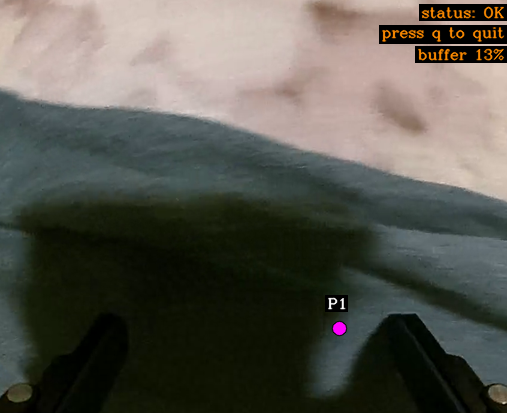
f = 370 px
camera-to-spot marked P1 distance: 5 inches
